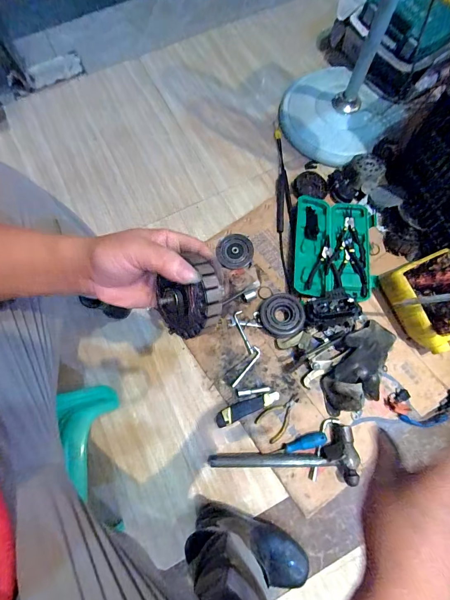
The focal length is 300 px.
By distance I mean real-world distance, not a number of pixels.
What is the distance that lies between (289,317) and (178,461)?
17.43 inches

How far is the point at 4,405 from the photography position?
359 millimetres

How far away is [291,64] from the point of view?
1.254 metres

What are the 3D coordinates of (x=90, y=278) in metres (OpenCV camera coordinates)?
(-0.123, -0.020, 0.272)

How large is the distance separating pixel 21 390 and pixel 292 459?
0.565 metres

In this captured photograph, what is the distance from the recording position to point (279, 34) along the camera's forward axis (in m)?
1.221

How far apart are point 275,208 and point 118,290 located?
0.725 metres

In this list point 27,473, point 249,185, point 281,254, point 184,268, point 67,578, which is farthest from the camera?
point 249,185

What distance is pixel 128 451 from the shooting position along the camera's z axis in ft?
2.338

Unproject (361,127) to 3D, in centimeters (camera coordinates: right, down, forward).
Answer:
(44.1, -55.9, 96.5)

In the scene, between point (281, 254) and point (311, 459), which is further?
point (281, 254)

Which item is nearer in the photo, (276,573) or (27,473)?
(27,473)

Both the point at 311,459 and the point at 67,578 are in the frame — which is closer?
the point at 67,578

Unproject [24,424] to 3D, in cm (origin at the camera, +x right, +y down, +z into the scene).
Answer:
(-24.4, 15.1, 36.3)

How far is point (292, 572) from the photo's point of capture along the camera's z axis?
599mm

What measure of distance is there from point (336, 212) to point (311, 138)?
11.19 inches

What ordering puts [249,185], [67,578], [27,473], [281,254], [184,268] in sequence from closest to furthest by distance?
[184,268], [67,578], [27,473], [281,254], [249,185]

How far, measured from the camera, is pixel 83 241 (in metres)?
0.272

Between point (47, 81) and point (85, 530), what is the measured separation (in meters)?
1.383

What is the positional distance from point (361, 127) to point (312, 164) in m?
0.202

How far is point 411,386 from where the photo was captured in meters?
0.740

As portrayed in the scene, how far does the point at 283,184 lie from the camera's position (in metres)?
0.949

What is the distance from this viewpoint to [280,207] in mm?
904
